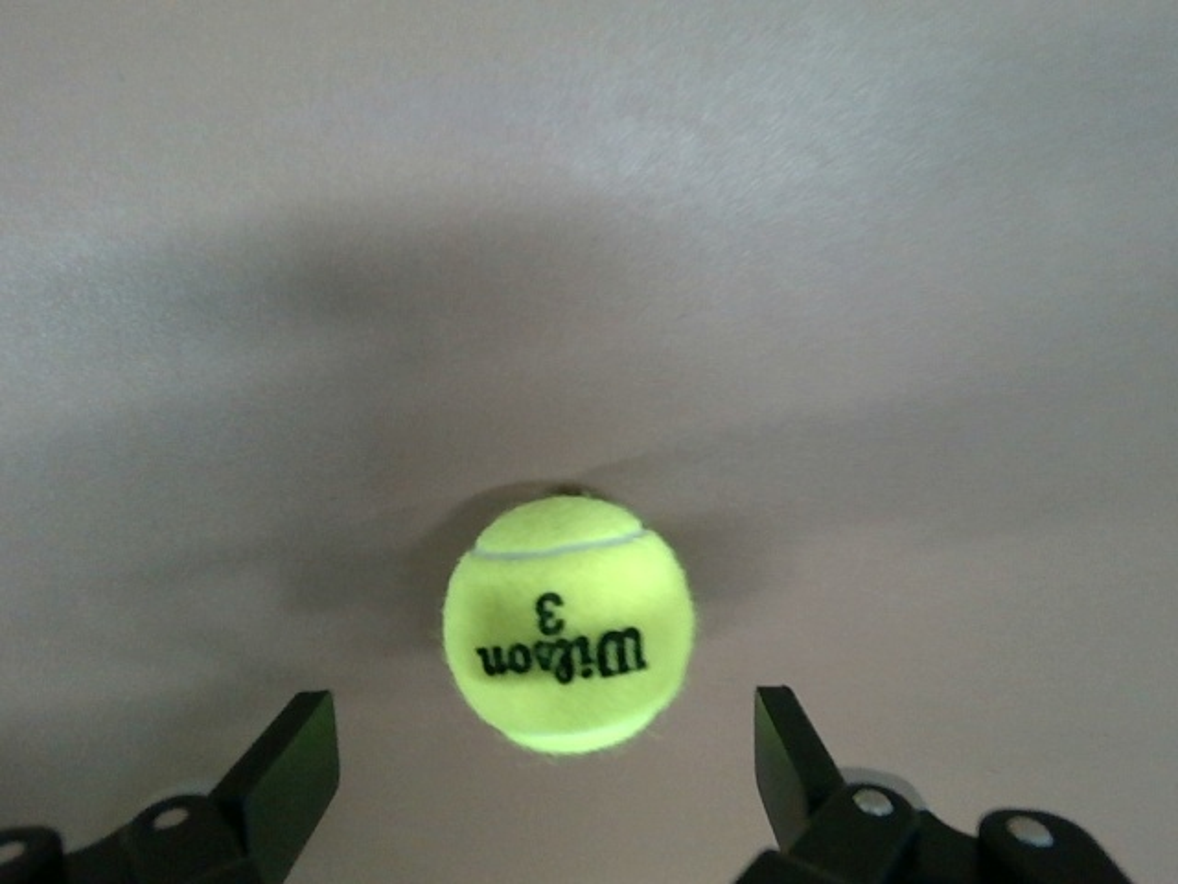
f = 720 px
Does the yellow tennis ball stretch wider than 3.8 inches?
no
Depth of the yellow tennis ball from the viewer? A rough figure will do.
The range from the camera to the yellow tennis ball is 7 inches.
